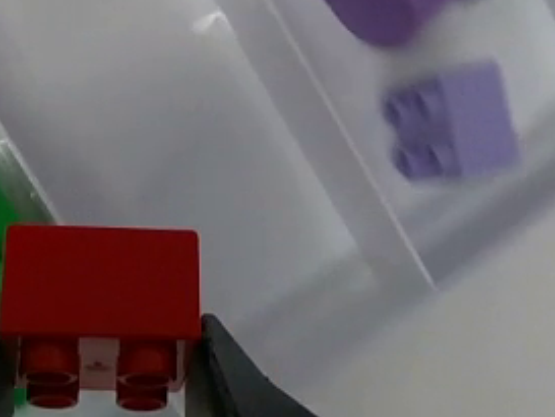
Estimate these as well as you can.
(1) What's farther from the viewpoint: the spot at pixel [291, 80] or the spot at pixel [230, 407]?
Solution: The spot at pixel [291, 80].
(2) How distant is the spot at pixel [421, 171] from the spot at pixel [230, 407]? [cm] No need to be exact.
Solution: Around 17cm.
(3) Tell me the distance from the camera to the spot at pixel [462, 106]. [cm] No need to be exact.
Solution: Around 24cm.
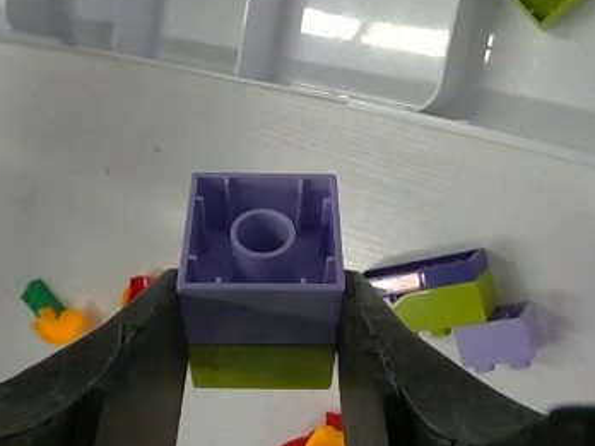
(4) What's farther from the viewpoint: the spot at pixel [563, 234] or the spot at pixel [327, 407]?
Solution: The spot at pixel [327, 407].
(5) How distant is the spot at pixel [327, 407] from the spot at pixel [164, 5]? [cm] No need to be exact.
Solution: Around 24cm.
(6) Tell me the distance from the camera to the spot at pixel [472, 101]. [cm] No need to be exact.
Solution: Around 31cm.
